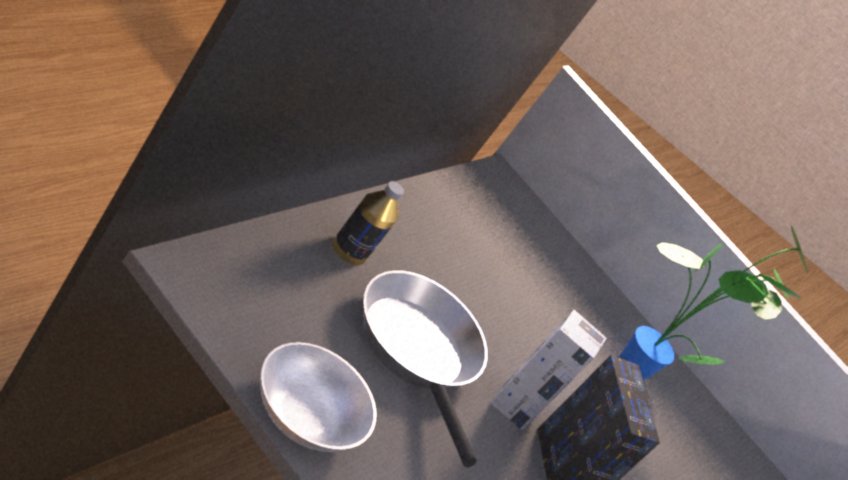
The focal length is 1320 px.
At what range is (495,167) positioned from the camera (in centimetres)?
276.0

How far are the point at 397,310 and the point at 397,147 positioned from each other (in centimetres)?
41.1

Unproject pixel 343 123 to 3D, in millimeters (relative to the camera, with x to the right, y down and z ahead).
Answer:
(-140, -202, 2286)

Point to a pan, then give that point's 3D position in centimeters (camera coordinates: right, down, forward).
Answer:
(425,340), at (0.3, 17.1, 224.1)

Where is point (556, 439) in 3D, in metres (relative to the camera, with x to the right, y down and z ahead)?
(0.220, 0.331, 2.185)

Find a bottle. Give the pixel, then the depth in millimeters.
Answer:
[368,224], 2224 millimeters

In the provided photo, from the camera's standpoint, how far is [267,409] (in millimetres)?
1887

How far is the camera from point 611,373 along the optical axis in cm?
211.0

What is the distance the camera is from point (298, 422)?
195.2 centimetres

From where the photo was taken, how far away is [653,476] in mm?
2334

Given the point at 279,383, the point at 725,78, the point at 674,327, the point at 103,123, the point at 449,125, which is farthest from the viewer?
the point at 725,78

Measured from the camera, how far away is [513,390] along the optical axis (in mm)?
2197

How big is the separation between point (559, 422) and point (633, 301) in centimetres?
56.0

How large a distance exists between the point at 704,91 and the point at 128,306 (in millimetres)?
3510

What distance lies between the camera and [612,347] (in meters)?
2.54

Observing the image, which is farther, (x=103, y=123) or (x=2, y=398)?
(x=103, y=123)

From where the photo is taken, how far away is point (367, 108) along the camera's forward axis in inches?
90.64

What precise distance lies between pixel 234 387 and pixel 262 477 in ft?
3.87

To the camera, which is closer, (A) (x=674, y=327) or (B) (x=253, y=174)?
(B) (x=253, y=174)
